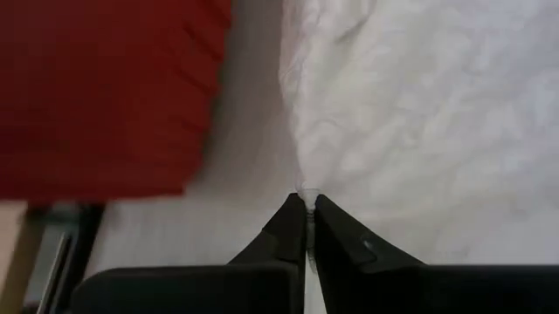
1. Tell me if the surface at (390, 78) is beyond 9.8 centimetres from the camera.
yes
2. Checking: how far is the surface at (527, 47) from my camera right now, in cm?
18.6 centimetres
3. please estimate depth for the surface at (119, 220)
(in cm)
29.7 centimetres
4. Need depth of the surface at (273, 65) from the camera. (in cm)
26.6 centimetres
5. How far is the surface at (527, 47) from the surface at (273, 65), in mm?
190 millimetres
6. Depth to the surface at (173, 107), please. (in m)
0.206 metres
